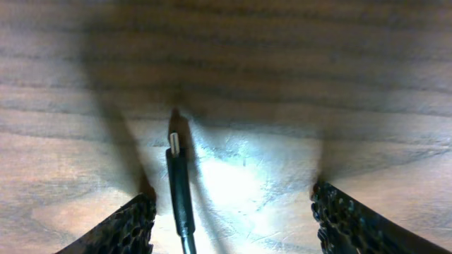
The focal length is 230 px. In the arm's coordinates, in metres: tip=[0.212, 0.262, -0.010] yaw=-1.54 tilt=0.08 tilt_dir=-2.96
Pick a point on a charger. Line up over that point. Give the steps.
Charger: at (179, 190)
Where the gripper would land: (223, 208)
Gap right in the picture ≈ -0.014 m
Gap up in the picture ≈ 0.020 m
Picture right, in the arm's axes = (cos(yaw), sin(yaw)) = (cos(-1.54), sin(-1.54)) = (0.031, -1.000)
Picture up, in the arm's axes = (-sin(yaw), cos(yaw)) = (1.000, 0.031)
Move = gap right * picture right + gap up * picture up = -0.014 * (0.031, -1.000) + 0.020 * (1.000, 0.031) = (0.020, 0.015) m
New position = tip + move = (0.212, 0.262) + (0.020, 0.015) = (0.232, 0.277) m
Length of the move = sqrt(0.020^2 + 0.015^2) = 0.025 m
Lined up before the move (within 0.02 m)? 0.025 >= 0.02, so no
